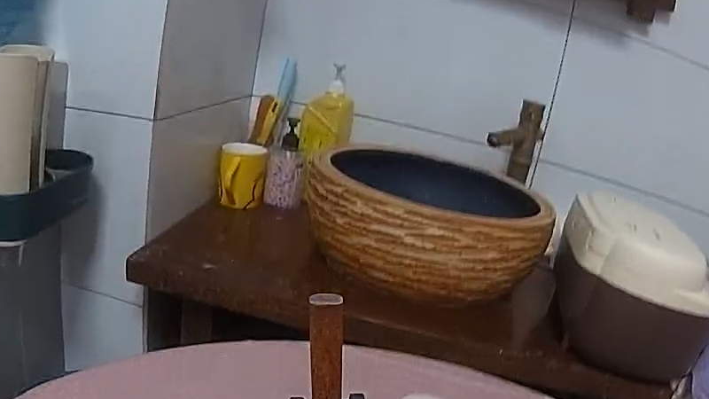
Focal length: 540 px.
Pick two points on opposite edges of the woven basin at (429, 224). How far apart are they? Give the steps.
Actual span ≈ 34.4 cm
Opposite edges: (304, 198), (539, 260)
Span in the image = √((539 − 304)² + (260 − 198)²) = 243 px
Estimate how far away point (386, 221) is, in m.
0.673
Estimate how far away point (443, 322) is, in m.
0.704
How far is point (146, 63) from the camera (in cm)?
68.1
